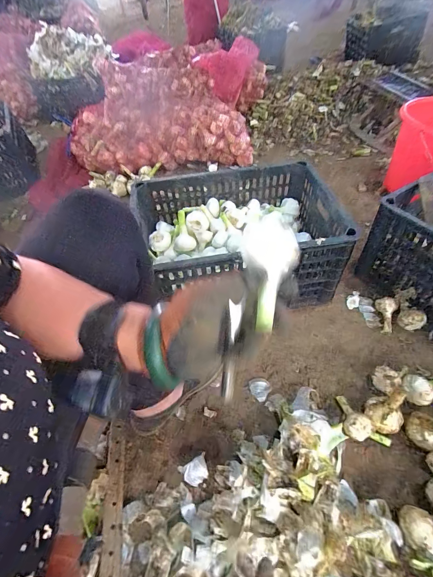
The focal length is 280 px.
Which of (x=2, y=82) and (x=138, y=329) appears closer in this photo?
(x=138, y=329)

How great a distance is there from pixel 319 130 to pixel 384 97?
10.21 inches

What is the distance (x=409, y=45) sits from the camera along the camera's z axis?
150.0 centimetres

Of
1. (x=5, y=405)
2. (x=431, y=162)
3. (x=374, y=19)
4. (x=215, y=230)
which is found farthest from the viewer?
(x=374, y=19)

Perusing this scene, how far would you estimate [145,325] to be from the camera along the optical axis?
25.8 centimetres

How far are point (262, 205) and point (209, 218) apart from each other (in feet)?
0.445

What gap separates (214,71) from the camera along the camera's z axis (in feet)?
4.027

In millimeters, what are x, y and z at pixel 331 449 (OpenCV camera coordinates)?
(197, 274, 479)

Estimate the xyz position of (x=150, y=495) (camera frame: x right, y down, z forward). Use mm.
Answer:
(-114, 360, 502)

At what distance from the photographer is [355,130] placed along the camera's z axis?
3.760 feet

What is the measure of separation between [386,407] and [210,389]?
0.332 m

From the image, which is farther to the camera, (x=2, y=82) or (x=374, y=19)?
(x=2, y=82)

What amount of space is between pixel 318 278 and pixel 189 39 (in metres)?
2.221

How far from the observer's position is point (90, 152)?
107.6 cm

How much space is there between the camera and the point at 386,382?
514mm

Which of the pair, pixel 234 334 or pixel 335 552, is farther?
pixel 335 552

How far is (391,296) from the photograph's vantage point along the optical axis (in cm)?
63.9

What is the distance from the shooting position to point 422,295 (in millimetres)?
595

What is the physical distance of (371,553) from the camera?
1.324 feet

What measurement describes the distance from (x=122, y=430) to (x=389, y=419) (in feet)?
1.608

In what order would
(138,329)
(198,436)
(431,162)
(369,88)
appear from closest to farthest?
(138,329)
(198,436)
(431,162)
(369,88)

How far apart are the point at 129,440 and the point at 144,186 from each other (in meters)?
0.558

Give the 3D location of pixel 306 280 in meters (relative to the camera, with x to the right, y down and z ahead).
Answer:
(0.205, -0.017, 0.628)
